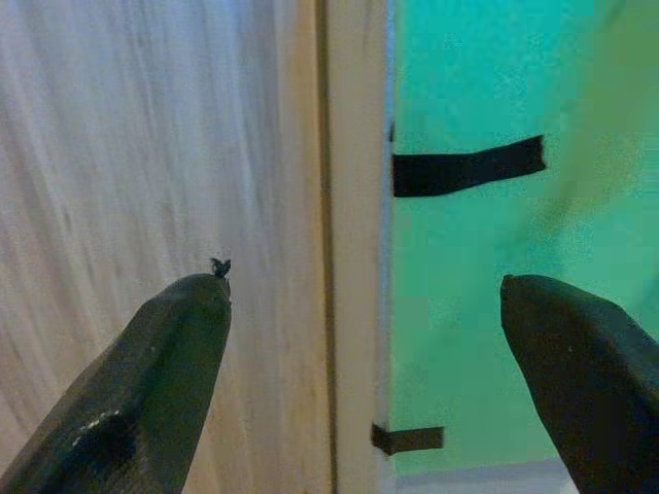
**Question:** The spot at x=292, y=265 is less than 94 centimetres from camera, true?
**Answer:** yes

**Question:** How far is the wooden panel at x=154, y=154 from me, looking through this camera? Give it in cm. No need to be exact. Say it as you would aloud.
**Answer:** thirty-four centimetres

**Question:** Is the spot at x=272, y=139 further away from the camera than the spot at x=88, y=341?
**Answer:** no

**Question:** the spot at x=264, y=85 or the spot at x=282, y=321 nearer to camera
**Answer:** the spot at x=264, y=85

